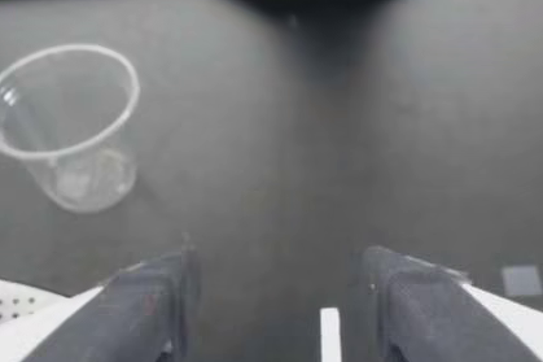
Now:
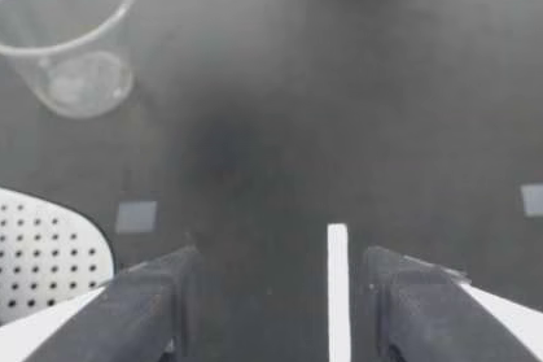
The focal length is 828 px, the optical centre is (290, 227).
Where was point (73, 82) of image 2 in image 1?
[79, 179]
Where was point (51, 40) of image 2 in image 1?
[59, 141]
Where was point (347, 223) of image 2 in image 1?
[339, 307]
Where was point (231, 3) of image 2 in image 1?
[226, 101]
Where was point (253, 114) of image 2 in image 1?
[248, 205]
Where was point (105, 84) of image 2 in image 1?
[110, 180]
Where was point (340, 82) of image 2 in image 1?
[329, 173]
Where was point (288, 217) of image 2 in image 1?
[282, 302]
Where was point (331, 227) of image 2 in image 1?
[323, 311]
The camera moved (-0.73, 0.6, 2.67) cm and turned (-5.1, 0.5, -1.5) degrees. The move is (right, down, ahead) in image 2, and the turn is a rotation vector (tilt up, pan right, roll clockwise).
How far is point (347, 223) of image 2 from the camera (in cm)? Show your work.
Match in image 1: (339, 307)
Lens distortion: small
Corrected for the turn = (339, 307) rotated by (5.1, -0.5, 1.5) degrees = (330, 234)
Disparity in x = 330 − 347 = -17 px
Pixels from centre = 330 − 290 = 40 px
Depth = (focal length × move right − pixels from centre × move ahead) ÷ disparity = (828 × (-0.73) − 40 × 2.67) ÷ (-17) = (-604.44 − 106.8) ÷ (-17) = -711.24 ÷ (-17) = 41.8 cm
